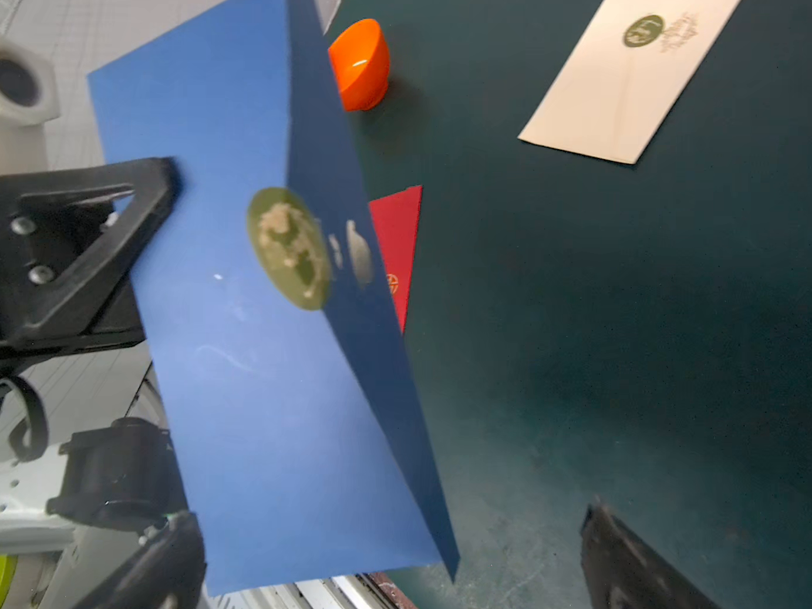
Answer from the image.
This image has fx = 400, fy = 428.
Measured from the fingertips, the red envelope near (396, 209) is 37.8 cm away.
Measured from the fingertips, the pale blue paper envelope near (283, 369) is 6.4 cm away.
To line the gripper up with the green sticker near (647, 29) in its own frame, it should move 21.7 cm right and 13.9 cm up.
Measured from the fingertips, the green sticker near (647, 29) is 42.3 cm away.
